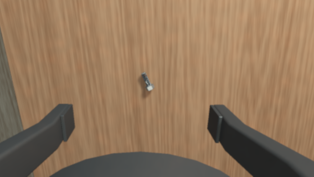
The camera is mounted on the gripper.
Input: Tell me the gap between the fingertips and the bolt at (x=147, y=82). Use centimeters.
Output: 9.1 centimeters.
